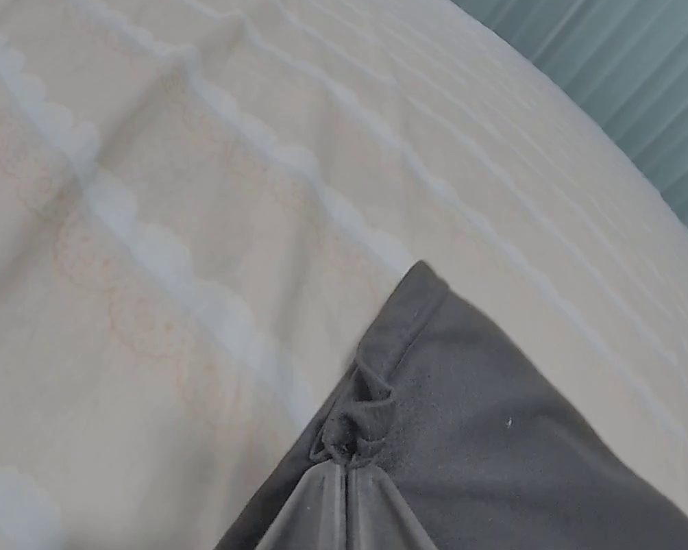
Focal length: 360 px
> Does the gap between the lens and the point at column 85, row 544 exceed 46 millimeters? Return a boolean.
true
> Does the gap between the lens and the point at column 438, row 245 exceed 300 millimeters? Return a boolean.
false
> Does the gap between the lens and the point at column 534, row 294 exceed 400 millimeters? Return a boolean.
false
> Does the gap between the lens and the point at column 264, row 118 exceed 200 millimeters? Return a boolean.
false
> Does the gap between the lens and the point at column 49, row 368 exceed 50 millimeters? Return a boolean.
true
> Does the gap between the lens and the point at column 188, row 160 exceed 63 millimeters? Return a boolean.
true
